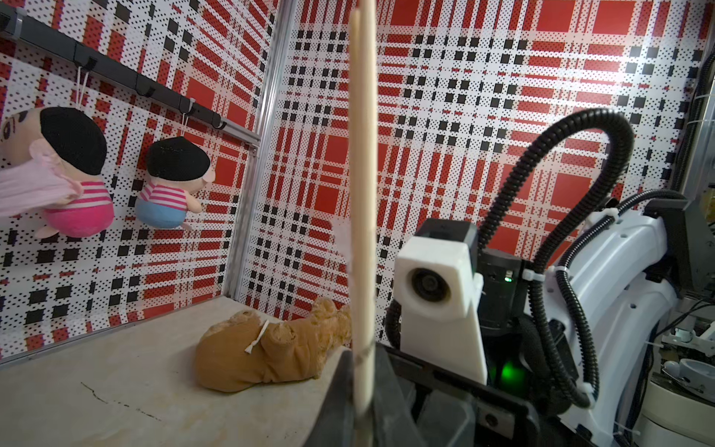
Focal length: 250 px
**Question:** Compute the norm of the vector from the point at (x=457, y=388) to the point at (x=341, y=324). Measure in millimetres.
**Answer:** About 413 millimetres

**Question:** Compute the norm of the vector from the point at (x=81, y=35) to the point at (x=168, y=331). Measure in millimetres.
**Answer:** About 505 millimetres

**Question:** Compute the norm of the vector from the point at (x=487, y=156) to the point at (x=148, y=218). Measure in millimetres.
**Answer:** About 752 millimetres

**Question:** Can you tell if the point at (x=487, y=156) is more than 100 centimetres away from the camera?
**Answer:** No

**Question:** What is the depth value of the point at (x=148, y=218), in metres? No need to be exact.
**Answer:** About 0.48 metres

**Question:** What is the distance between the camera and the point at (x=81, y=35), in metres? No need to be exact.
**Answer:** About 0.39 metres

